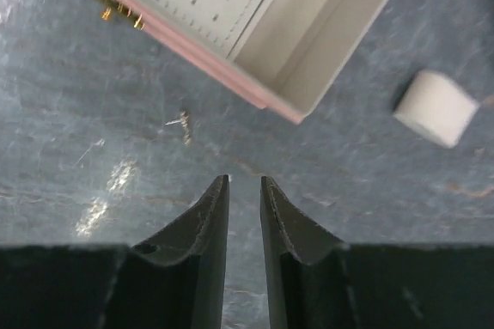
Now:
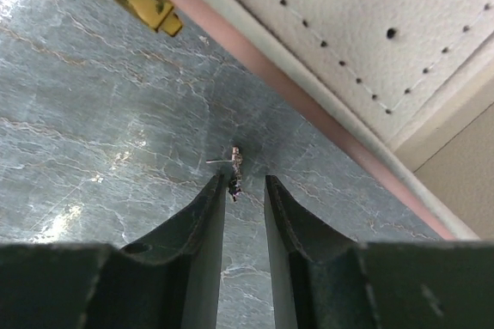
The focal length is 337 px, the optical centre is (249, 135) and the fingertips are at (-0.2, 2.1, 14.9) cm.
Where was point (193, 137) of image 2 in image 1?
[156, 108]
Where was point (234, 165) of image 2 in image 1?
[183, 124]
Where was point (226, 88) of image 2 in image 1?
[170, 76]
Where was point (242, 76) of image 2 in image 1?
[179, 68]
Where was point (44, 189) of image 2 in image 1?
[67, 153]
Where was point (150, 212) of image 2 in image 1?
[135, 163]
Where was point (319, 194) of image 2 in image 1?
[241, 139]
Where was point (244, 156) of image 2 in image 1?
[189, 117]
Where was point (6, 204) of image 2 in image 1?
[44, 167]
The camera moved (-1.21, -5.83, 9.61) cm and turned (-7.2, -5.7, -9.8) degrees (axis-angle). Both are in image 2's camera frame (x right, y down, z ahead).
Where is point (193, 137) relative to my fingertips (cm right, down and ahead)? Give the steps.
Same point in image 1: (156, 108)
Lens distortion: small
Corrected for the turn = (156, 108) rotated by (7.2, 5.7, 9.8) degrees = (199, 53)
Parallax in y = 53 - 137 = -84 px
Pixels from centre = 53 - 135 = -82 px
Depth = (focal length * move down - pixels from centre * move ahead) / parallax = (337 * (-5.83) - (-82) * 9.61) / (-84) = (-1964.71 - (-788.02)) / (-84) = -1176.69 / (-84) = 14.0 cm
Right of the camera = (x - centre x) * depth / focal length = (193 - 249) * 14.0 / 337 = -2.3 cm
Down from the camera = (y - centre y) * depth / focal length = (137 - 135) * 14.0 / 337 = 0.1 cm
Offset = (right, down, depth) - fingertips = (-2.3, 0.1, 14.0) - (-0.2, 2.1, 14.9) = (-2.1, -2.0, -0.9) cm
Between the fingers? no
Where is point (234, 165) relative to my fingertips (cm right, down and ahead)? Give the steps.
Same point in image 1: (183, 124)
Lens distortion: small
Corrected for the turn = (183, 124) rotated by (7.2, 5.7, 9.8) degrees = (223, 74)
Parallax in y = 74 - 165 = -91 px
Pixels from centre = 74 - 135 = -61 px
Depth = (focal length * move down - pixels from centre * move ahead) / parallax = (337 * (-5.83) - (-61) * 9.61) / (-91) = (-1964.71 - (-586.21)) / (-91) = -1378.5 / (-91) = 15.1 cm
Right of the camera = (x - centre x) * depth / focal length = (234 - 249) * 15.1 / 337 = -0.7 cm
Down from the camera = (y - centre y) * depth / focal length = (165 - 135) * 15.1 / 337 = 1.3 cm
Offset = (right, down, depth) - fingertips = (-0.7, 1.3, 15.1) - (-0.2, 2.1, 14.9) = (-0.5, -0.8, 0.2) cm
Between the fingers? maybe
